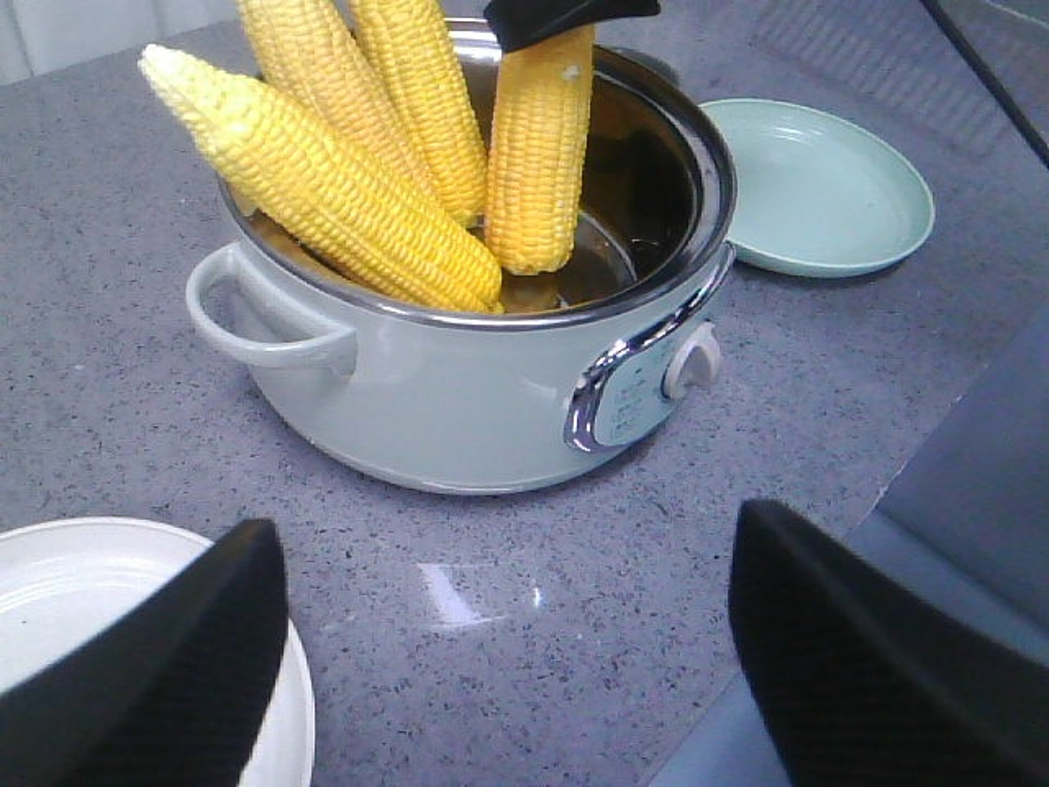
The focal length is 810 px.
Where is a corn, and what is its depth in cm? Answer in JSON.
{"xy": [330, 192], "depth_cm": 32.6}
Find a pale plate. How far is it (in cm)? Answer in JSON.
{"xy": [74, 574], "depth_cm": 35.1}
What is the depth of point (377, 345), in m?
0.316
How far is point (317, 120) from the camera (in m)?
0.326
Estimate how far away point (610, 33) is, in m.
0.759
